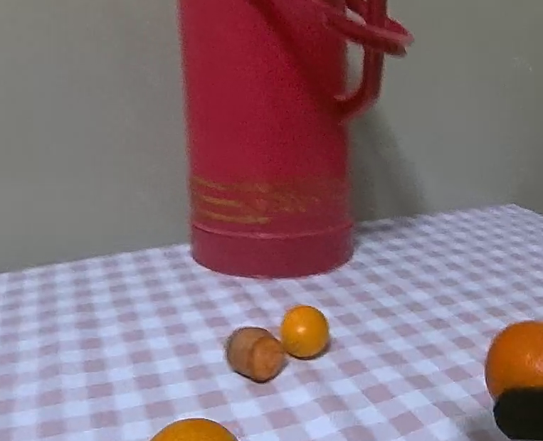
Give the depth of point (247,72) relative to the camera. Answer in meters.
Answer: 0.407 meters
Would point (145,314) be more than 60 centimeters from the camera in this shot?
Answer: no
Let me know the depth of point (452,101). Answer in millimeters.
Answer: 652 millimeters
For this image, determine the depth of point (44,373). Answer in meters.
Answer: 0.300 meters
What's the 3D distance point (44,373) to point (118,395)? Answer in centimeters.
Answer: 6.0 centimeters
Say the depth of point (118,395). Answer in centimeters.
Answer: 28.0 centimeters
